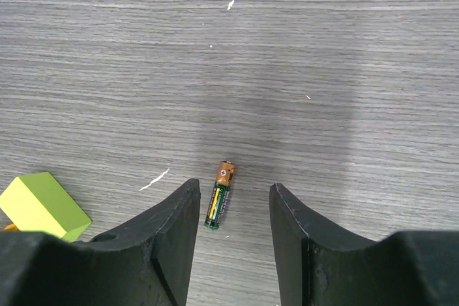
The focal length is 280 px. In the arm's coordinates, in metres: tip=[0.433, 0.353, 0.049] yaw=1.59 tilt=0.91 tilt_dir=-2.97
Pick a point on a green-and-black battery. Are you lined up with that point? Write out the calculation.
Green-and-black battery: pixel (227, 168)
Where the gripper would land if it went straight down: (244, 184)
Offset right in the picture ≈ -0.009 m
Offset up in the picture ≈ 0.010 m
Picture right, in the arm's axes = (cos(yaw), sin(yaw)) = (cos(1.59), sin(1.59)) = (-0.019, 1.000)
Picture up, in the arm's axes = (-sin(yaw), cos(yaw)) = (-1.000, -0.019)
Move = offset right · picture right + offset up · picture up = -0.009 · (-0.019, 1.000) + 0.010 · (-1.000, -0.019) = (-0.010, -0.009) m
New position = tip + move = (0.433, 0.353) + (-0.010, -0.009) = (0.423, 0.344) m
Distance to move = √((-0.010)² + (-0.009)²) = 0.013 m
Lined up (within 0.02 m)? 0.013 < 0.02, so yes
